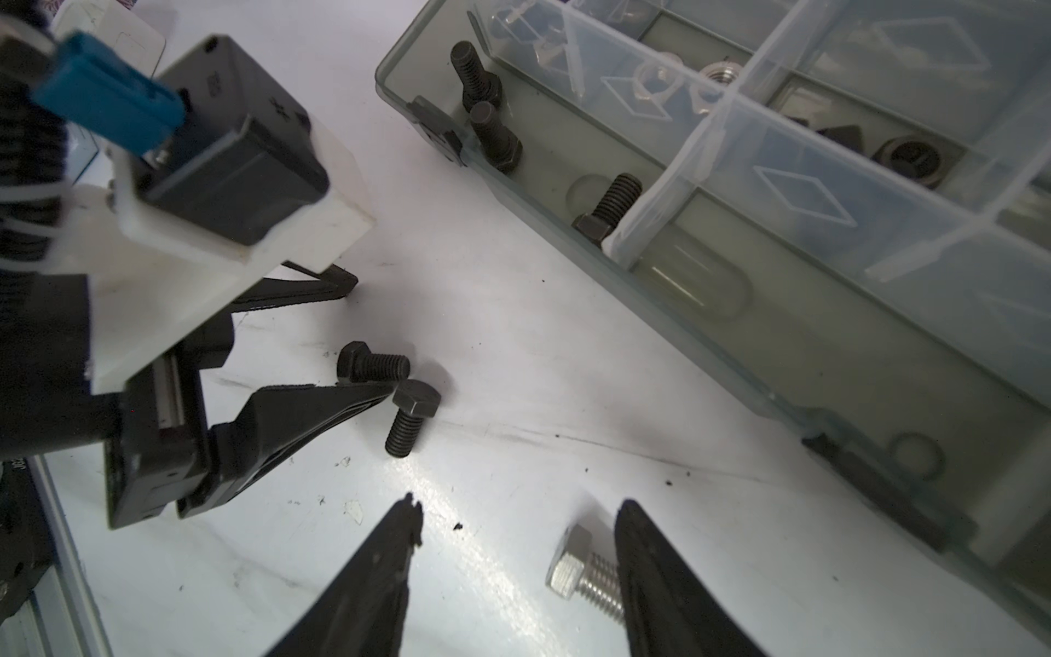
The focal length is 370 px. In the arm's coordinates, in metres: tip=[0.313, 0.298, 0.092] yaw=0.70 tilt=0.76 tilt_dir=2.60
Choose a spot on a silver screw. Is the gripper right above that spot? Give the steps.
Silver screw: pixel (583, 563)
Going straight down, the gripper lands at: (559, 470)
Error right in the picture ≈ 0.012 m
Error up in the picture ≈ -0.027 m
Picture right, in the arm's axes = (cos(yaw), sin(yaw)) = (cos(0.70), sin(0.70)) = (0.765, 0.644)
Picture up, in the arm's axes = (-sin(yaw), cos(yaw)) = (-0.644, 0.765)
Move = error right × picture right + error up × picture up = 0.012 × (0.765, 0.644) + (-0.027) × (-0.644, 0.765) = (0.027, -0.013) m
Goal = tip + move = (0.313, 0.298) + (0.027, -0.013) = (0.340, 0.285) m
Distance to move = √(0.027² + (-0.013)²) = 0.030 m
Lined up (within 0.02 m)? 0.030 ≥ 0.02, so no
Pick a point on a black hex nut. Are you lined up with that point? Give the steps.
Black hex nut: pixel (910, 156)
Going straight down, the gripper lands at: (559, 470)
Error right in the picture ≈ 0.142 m
Error up in the picture ≈ 0.112 m
Picture right, in the arm's axes = (cos(yaw), sin(yaw)) = (cos(0.70), sin(0.70)) = (0.765, 0.644)
Picture up, in the arm's axes = (-sin(yaw), cos(yaw)) = (-0.644, 0.765)
Move = error right × picture right + error up × picture up = 0.142 × (0.765, 0.644) + 0.112 × (-0.644, 0.765) = (0.037, 0.177) m
Goal = tip + move = (0.313, 0.298) + (0.037, 0.177) = (0.350, 0.475) m
Distance to move = √(0.037² + 0.177²) = 0.181 m
Lined up (within 0.02 m)? 0.181 ≥ 0.02, so no
